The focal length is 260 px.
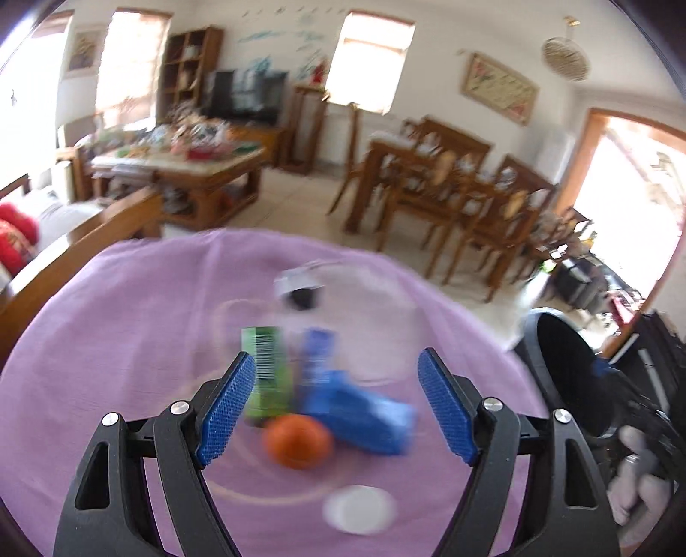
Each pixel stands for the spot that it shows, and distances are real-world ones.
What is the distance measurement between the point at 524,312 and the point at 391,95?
9.597 ft

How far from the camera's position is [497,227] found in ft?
5.14

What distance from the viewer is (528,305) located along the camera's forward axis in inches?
79.43

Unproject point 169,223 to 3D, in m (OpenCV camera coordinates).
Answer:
(-1.203, -0.450, 1.591)

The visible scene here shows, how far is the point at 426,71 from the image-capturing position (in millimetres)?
2345

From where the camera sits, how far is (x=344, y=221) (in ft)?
7.22

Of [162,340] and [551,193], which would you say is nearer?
[162,340]

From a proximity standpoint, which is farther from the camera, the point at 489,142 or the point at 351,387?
the point at 489,142

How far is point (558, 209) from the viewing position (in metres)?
2.55

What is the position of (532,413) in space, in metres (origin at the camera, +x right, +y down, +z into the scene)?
(0.212, 0.138, 0.203)

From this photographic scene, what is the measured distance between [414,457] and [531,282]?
10.200 feet

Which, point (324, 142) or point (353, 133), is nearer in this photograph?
point (353, 133)

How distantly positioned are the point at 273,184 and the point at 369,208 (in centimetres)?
102.5

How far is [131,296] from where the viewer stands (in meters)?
0.21

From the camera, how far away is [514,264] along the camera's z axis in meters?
2.60

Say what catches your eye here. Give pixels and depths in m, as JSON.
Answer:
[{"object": "blue packet", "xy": [356, 411], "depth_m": 0.159}, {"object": "purple cloth", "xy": [129, 343], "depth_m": 0.176}, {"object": "white disc", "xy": [359, 510], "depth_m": 0.128}, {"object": "green box", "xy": [266, 377], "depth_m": 0.176}]

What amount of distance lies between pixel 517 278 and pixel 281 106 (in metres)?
3.30

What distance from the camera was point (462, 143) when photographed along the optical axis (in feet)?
3.88
